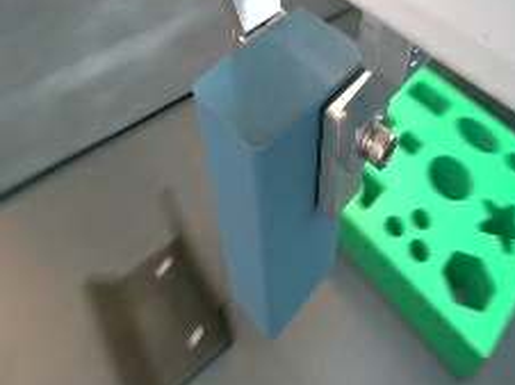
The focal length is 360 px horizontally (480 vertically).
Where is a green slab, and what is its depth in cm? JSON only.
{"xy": [466, 215], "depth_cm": 39.0}
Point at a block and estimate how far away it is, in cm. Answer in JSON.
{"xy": [258, 110], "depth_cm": 11.1}
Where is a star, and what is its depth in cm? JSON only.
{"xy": [502, 222], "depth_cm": 40.6}
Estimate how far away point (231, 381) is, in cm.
35.9
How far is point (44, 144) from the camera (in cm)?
46.0
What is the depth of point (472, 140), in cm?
47.1
